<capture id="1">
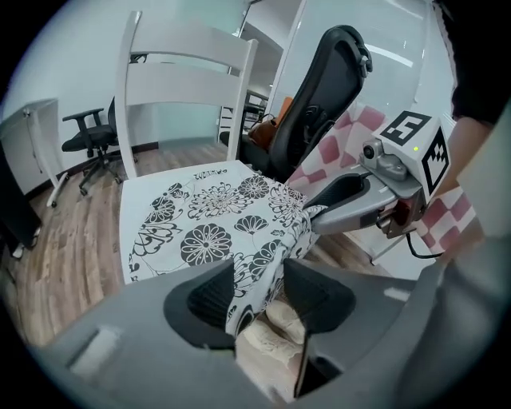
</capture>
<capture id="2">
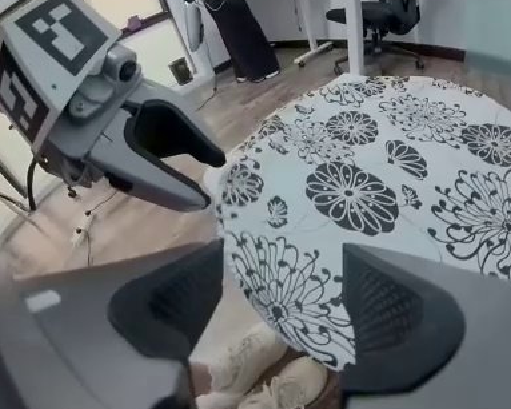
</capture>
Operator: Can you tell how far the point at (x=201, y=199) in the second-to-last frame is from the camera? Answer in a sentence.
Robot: Its depth is about 253 millimetres.
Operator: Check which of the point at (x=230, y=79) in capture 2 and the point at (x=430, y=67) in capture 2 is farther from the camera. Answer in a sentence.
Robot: The point at (x=230, y=79) in capture 2 is further.
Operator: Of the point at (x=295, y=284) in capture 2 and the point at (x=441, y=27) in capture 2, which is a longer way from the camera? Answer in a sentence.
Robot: The point at (x=441, y=27) in capture 2 is further away.
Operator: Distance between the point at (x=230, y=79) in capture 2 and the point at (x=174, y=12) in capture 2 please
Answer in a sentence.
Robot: I get 1063 millimetres.
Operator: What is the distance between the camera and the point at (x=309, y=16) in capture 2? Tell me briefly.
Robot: About 1225 millimetres.
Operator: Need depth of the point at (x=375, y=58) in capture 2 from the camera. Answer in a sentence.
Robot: It's 1136 millimetres away.
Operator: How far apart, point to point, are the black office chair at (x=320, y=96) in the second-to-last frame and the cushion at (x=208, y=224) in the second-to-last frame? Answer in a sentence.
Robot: I get 579 millimetres.
